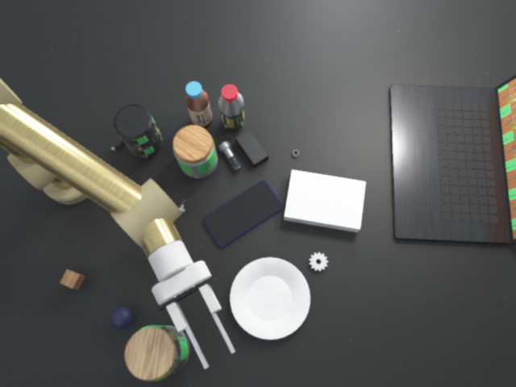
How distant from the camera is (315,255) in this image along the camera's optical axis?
0.936m

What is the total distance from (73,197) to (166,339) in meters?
0.371

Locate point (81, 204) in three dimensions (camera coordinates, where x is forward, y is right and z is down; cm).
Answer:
(97.7, -36.6, 2.3)

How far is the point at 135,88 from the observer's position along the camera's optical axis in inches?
41.40

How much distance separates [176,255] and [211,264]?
0.629 ft

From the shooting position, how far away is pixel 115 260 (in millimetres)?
945

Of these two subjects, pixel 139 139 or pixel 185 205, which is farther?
pixel 185 205

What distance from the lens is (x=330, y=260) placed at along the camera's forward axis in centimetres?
94.2

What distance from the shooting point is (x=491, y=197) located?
962 millimetres

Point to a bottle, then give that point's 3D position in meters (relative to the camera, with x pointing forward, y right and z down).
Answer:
(198,105), at (0.923, -0.116, -0.173)

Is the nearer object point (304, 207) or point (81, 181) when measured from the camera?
point (81, 181)

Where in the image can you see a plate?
(270, 298)

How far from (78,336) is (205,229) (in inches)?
12.45

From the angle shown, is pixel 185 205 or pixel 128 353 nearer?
pixel 128 353

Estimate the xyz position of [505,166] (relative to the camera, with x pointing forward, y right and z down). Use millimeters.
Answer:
(973, 513, -56)

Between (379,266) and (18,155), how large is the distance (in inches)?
27.29

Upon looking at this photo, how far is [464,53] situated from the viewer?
3.511 feet

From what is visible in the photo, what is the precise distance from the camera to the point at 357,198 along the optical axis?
37.21 inches

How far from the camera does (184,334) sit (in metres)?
0.888
